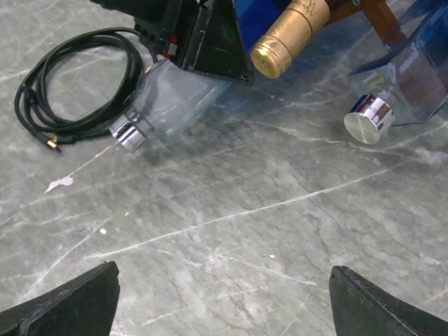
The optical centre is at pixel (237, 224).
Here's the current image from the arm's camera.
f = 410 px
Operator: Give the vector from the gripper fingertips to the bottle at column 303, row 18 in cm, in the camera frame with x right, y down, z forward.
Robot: (5.4, -16.8, 14.7)
